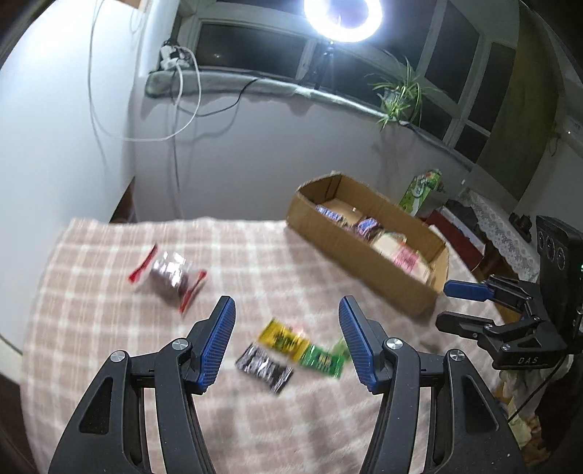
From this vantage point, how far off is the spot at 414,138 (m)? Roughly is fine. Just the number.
0.73
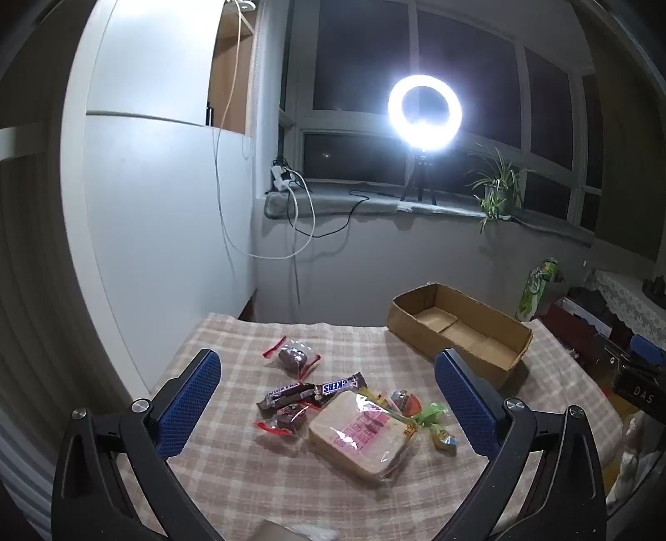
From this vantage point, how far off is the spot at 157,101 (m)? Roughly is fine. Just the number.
0.25
